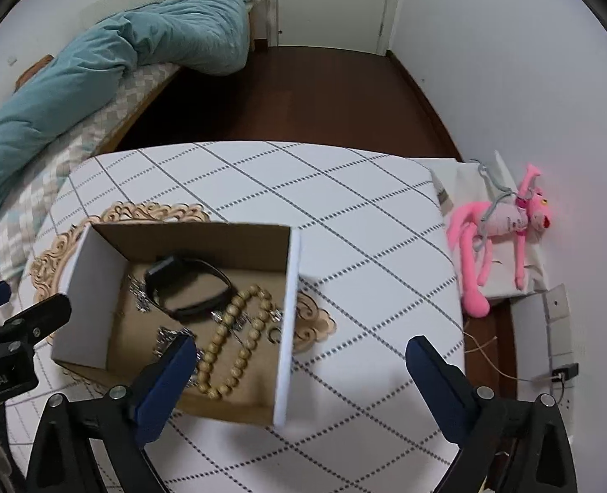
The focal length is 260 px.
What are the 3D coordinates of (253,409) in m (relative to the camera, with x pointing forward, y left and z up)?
(0.152, 0.036, -0.114)

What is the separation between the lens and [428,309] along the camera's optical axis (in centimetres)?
21.2

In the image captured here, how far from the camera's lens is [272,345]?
192 mm

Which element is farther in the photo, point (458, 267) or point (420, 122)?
point (420, 122)

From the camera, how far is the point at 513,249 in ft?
1.74

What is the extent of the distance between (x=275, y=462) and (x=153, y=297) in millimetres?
171

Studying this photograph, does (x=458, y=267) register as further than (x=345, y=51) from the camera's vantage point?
No

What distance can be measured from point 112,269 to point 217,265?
0.356 feet

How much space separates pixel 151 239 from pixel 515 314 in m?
0.87

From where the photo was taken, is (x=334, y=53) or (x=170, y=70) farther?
(x=334, y=53)

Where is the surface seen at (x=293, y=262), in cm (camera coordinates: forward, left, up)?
(15.1, 0.6, -1.0)

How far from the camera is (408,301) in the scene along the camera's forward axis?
0.21 metres

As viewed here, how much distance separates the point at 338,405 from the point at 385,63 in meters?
2.18

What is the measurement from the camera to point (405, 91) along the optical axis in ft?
4.30

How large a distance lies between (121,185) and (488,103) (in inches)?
42.26

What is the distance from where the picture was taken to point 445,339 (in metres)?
0.20

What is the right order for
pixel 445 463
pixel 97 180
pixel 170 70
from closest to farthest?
pixel 445 463, pixel 97 180, pixel 170 70

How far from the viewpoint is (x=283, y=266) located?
21.0 centimetres

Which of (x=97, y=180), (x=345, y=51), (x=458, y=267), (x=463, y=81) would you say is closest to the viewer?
(x=97, y=180)

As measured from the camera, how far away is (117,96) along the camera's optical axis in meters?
0.41

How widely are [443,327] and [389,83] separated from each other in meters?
1.65

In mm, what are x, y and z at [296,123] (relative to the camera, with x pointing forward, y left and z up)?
(1040, 28, 543)

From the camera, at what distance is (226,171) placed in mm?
281
